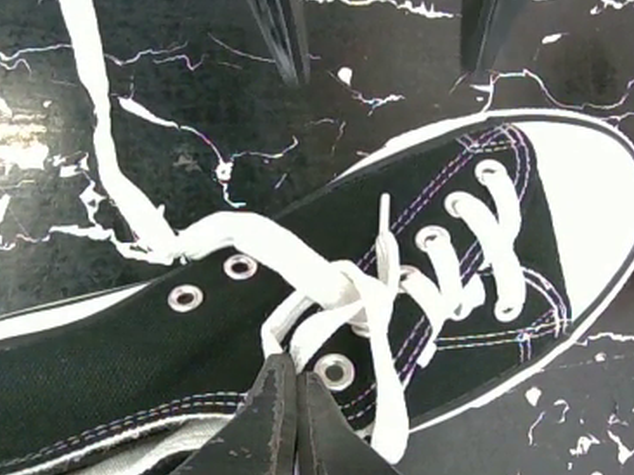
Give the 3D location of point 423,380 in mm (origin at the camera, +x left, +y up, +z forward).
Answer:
(-32, -43, 203)

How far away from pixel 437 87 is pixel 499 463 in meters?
0.140

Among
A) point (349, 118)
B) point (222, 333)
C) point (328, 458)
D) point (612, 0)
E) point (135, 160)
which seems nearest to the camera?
point (328, 458)

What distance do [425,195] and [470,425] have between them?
9.2 cm

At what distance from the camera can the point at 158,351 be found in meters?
0.159

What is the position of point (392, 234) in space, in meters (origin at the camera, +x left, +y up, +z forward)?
(-0.021, 0.000, 0.189)

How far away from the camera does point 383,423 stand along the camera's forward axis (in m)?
0.151

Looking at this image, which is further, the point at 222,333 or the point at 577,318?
the point at 577,318

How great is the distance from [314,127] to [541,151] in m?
0.075

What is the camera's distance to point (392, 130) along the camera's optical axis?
0.248m

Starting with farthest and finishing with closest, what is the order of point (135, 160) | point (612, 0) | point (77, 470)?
point (612, 0) > point (135, 160) > point (77, 470)

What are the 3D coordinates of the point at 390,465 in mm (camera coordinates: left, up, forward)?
(-10, -30, 89)

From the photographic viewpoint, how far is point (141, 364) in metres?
0.156

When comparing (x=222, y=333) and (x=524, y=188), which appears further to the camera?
(x=524, y=188)

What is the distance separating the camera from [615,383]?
0.875 feet

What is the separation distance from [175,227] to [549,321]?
12.2cm

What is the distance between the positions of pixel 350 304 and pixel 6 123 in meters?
0.120

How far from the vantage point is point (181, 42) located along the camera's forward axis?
225 millimetres

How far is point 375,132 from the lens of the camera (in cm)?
24.5

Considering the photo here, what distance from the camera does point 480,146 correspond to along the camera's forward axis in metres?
0.211

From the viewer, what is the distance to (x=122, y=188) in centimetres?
21.0

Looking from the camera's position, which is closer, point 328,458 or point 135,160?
point 328,458

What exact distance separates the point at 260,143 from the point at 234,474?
0.513 feet
